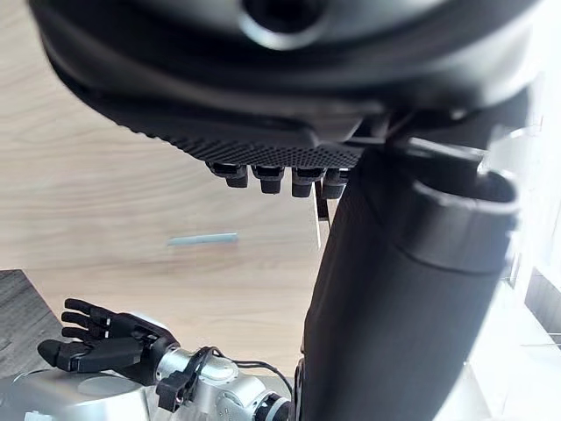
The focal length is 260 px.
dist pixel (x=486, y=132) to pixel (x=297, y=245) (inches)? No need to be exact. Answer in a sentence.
As the crow flies, pixel (x=486, y=132) to pixel (x=297, y=245) is 18in.
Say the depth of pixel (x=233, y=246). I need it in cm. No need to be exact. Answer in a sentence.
The depth of pixel (x=233, y=246) is 52cm.
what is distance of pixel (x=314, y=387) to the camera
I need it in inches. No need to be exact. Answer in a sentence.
Pixel (x=314, y=387) appears at a camera distance of 3in.
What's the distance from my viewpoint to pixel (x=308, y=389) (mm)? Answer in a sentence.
Pixel (x=308, y=389) sits 71mm from the camera.
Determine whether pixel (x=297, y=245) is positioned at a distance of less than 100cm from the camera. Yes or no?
Yes.
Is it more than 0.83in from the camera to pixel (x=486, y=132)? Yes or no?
Yes.
